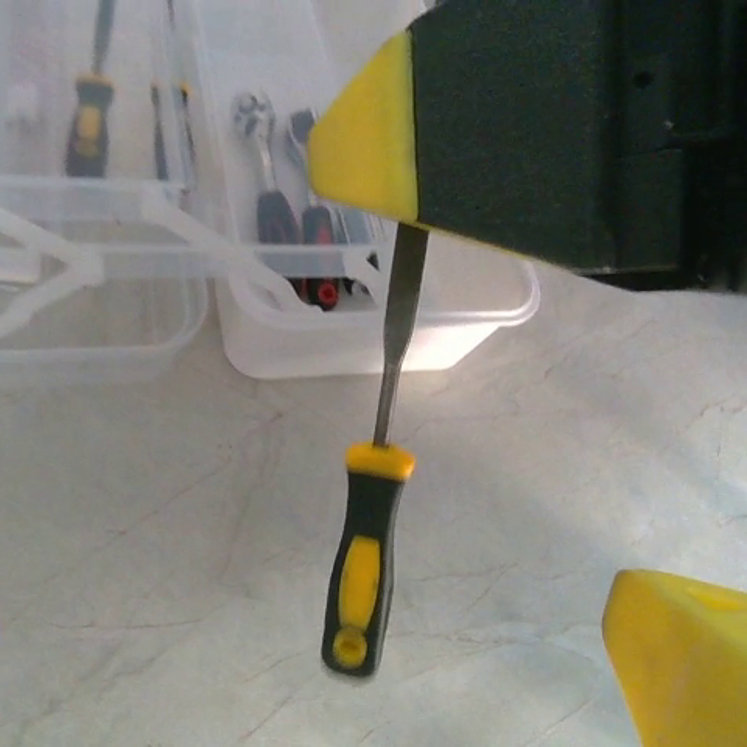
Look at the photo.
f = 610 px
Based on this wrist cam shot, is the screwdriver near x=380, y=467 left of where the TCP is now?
No

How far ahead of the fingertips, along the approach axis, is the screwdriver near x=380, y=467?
2.0 inches

